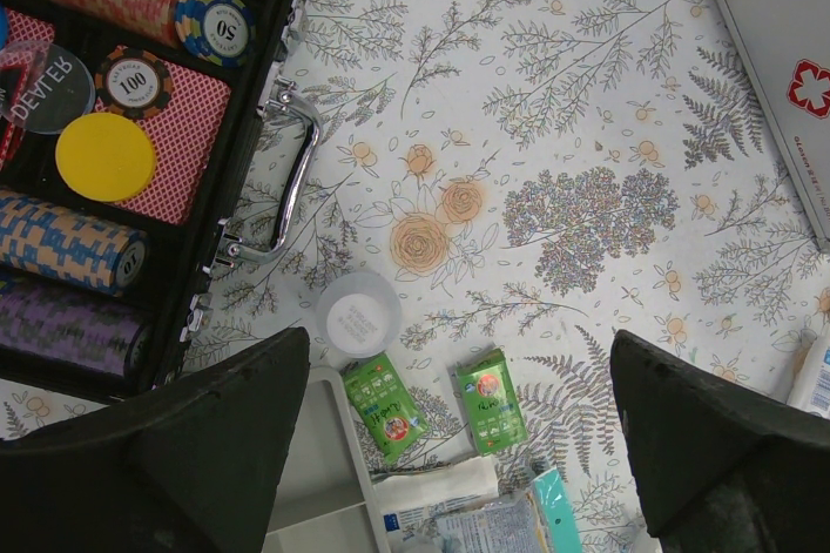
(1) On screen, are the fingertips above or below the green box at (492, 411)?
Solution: above
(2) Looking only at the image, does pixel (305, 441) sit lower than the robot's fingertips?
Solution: yes
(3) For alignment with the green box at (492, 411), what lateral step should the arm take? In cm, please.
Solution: right 2.2 cm
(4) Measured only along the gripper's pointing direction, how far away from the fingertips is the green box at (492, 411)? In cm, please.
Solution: around 6.4 cm
